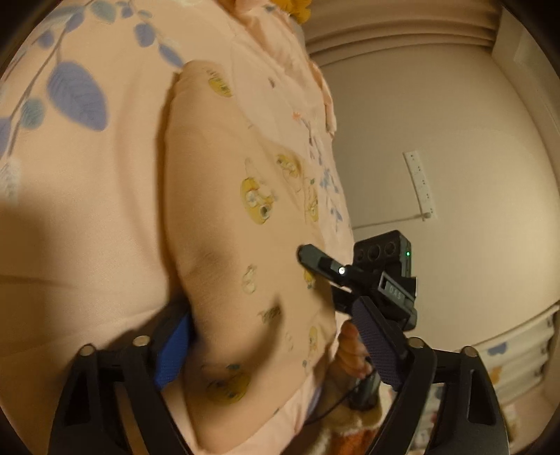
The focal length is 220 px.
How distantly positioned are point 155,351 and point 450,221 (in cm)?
135.5

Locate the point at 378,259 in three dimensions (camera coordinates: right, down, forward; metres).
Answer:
(0.125, 0.025, 0.250)

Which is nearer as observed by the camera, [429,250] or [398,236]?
[398,236]

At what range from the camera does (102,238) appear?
0.07 meters

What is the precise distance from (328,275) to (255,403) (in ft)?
0.39

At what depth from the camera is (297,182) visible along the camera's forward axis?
0.22 meters

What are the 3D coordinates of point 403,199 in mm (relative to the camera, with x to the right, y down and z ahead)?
(705, -230, 1057)

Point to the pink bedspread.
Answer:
(87, 174)

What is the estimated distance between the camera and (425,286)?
3.279ft

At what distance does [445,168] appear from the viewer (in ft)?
3.06

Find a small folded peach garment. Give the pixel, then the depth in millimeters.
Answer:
(228, 217), 104 millimeters

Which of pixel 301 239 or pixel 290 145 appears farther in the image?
pixel 290 145

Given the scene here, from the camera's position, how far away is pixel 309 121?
53.3 cm

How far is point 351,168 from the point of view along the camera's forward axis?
1173 millimetres

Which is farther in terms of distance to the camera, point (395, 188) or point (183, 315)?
point (395, 188)

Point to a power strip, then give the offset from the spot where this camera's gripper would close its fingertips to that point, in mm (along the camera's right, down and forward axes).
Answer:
(420, 185), offset (808, -347, 879)

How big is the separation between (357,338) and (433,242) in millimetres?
1103

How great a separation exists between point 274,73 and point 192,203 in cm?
44.3

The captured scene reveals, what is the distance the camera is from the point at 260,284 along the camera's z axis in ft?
0.40

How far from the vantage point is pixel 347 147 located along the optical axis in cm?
117.8
